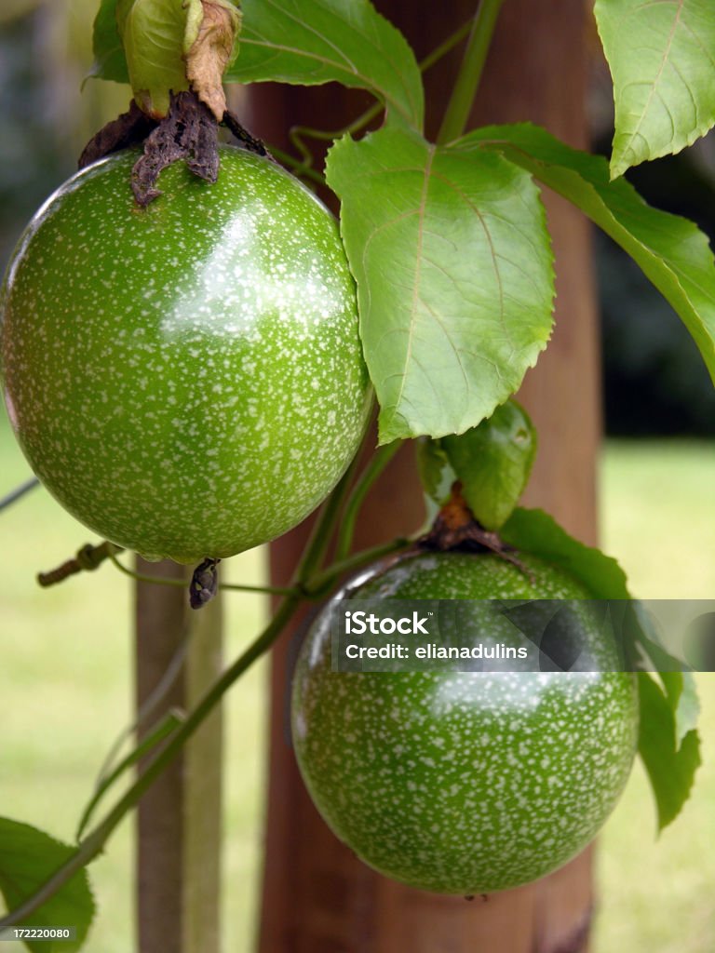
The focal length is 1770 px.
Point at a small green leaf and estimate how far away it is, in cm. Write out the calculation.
Position in the image: (443, 276)
Edges: (414, 133), (466, 428)
Size in the image = √((466 - 414)² + (428 - 133)²) = 300 px
True size ≈ 5.2 cm
Distance = focal length · true size / size in the image = 1770 · 5.2 / 300 = 30.7 cm
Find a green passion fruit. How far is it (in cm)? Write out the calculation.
Position in the image: (464, 741)
Edges: (291, 715), (629, 766)
Size in the image = √((629 - 291)² + (766 - 715)²) = 342 px
True size ≈ 6.8 cm
Distance = focal length · true size / size in the image = 1770 · 6.8 / 342 = 35.2 cm
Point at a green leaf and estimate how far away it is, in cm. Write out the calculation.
Position in the image: (654, 701)
Edges: (543, 512), (691, 786)
Size in the image = √((691 - 543)² + (786 - 512)²) = 311 px
True size ≈ 6.8 cm
Distance = focal length · true size / size in the image = 1770 · 6.8 / 311 = 38.7 cm
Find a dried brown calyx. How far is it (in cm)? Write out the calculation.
Position in the image: (168, 142)
Edges: (81, 155), (254, 136)
Size in the image = √((254 - 81)² + (155 - 136)²) = 174 px
True size ≈ 3.0 cm
Distance = focal length · true size / size in the image = 1770 · 3.0 / 174 = 30.5 cm
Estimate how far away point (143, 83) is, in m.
0.306
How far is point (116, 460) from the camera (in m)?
0.293
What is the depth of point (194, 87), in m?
0.299
